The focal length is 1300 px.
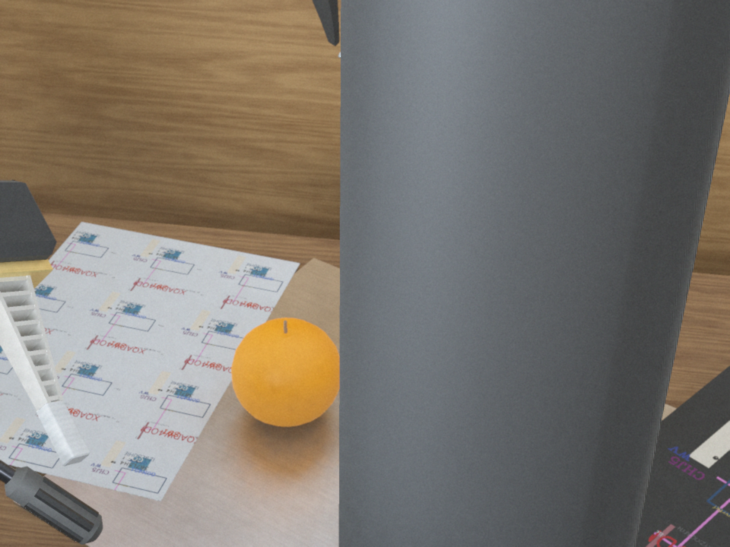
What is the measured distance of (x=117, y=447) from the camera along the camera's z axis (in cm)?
94.5

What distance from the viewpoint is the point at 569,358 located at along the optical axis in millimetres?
270

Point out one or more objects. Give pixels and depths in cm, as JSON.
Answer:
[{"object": "screwdriver", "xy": [52, 504], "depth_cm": 47.7}]

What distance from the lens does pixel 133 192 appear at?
4.494 ft

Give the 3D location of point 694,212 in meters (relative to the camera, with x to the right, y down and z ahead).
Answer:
(0.068, -0.013, 0.268)

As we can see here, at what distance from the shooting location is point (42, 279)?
1.803 ft

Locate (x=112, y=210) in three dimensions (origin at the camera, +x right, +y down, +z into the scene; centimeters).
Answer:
(-27.0, -6.7, 138.8)

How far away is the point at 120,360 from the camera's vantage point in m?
1.025

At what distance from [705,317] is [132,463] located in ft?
1.595

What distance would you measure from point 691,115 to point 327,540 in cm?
67.1

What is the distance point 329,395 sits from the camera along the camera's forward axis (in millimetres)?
940

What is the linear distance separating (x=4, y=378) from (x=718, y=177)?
0.696m

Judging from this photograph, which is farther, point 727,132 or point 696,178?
point 727,132

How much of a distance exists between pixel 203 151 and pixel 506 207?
43.41 inches

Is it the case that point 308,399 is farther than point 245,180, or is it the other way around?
point 245,180

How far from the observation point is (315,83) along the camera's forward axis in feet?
4.143

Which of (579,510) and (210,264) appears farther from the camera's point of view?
(210,264)

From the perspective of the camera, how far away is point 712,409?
0.969m
